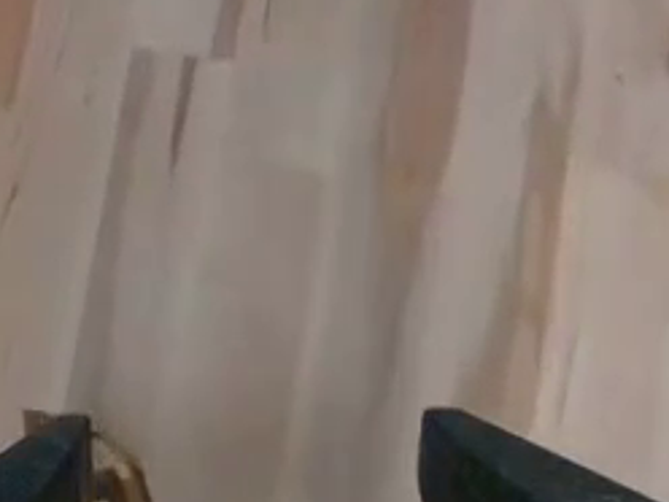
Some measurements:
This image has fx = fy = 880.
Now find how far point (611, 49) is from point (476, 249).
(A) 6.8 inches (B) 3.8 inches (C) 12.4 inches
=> (B)
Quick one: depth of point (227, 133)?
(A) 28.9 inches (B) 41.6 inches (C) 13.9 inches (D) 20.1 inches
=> (C)
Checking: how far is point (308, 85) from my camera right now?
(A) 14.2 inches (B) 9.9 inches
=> (A)
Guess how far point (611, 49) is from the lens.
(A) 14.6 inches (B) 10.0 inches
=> (A)
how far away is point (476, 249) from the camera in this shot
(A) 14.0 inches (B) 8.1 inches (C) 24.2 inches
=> (A)
